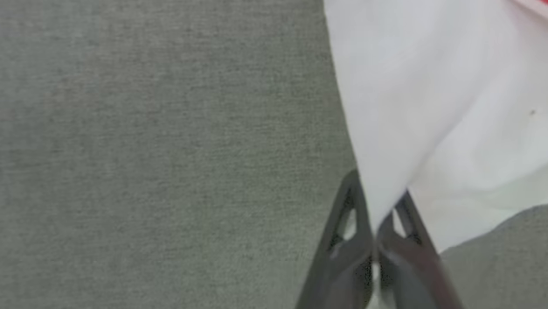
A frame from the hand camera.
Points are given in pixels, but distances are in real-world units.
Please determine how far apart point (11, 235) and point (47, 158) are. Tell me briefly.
Straight-line distance, point (11, 235) to point (47, 158): 3.4 centimetres.
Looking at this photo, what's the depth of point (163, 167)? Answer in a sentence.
The picture puts point (163, 167) at a depth of 17.2 centimetres.
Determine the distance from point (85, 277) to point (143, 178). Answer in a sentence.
The distance of point (85, 277) from point (143, 178) is about 4.7 centimetres.
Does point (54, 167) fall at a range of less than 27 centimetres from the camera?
yes
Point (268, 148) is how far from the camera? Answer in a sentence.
From the viewpoint of this photo, point (268, 148) is 16.9 centimetres away.
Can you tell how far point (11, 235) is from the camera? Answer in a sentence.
The distance between the lens and point (11, 235) is 18.2 centimetres.
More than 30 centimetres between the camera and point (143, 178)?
no
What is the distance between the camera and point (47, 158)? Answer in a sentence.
From where the picture was taken, point (47, 158) is about 17.3 centimetres away.
